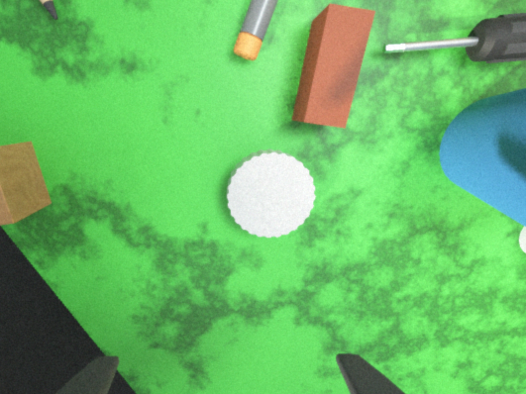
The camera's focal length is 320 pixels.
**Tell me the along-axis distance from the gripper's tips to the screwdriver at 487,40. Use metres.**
Around 0.094 m to go.

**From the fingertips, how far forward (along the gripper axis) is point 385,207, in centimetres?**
About 11.2 cm along the axis.

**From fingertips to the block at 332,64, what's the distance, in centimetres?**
Around 14.0 cm to the block at 332,64.

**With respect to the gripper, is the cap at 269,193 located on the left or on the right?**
Right, no doubt.

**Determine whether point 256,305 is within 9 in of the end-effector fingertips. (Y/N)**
Y.

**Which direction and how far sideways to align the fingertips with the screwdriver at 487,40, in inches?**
That's 5.2 in right.

